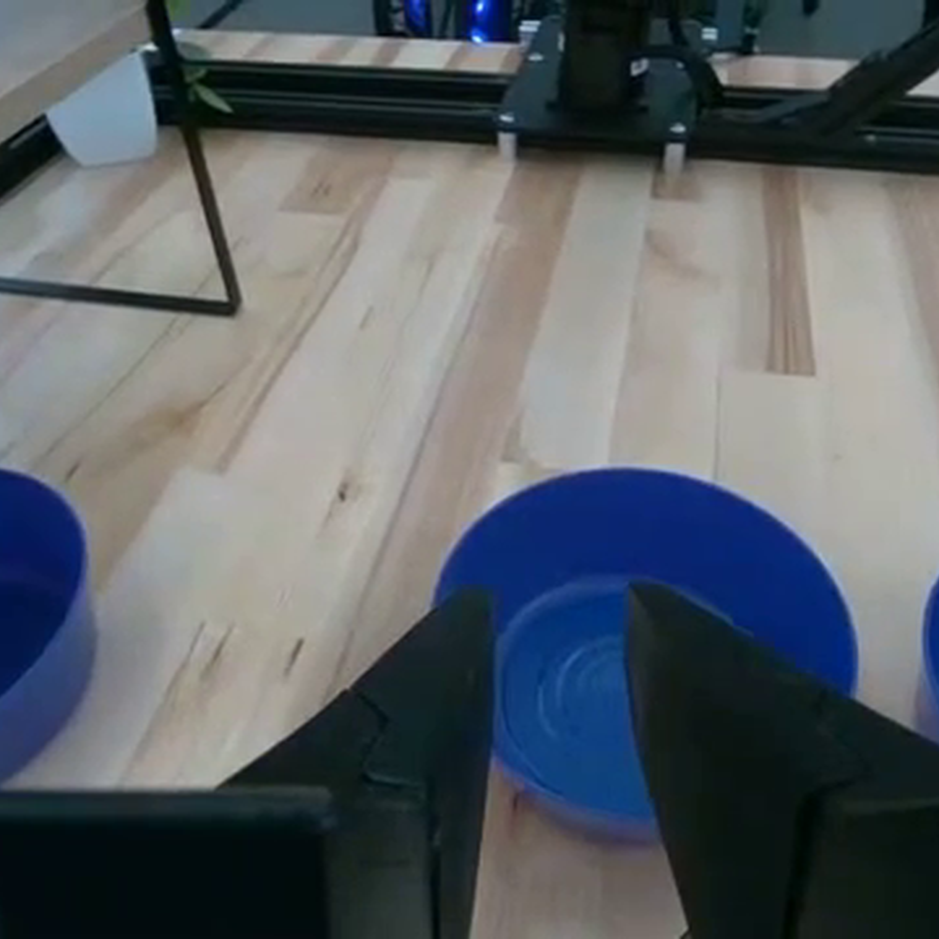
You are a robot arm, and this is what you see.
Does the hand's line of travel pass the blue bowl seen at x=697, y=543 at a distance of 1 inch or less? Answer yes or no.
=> No.
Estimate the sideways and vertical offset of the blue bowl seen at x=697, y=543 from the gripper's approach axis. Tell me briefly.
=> Shift 2.4 inches to the right and 2.5 inches down.
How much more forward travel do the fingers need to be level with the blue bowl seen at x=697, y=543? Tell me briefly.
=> Around 6.6 inches to go.
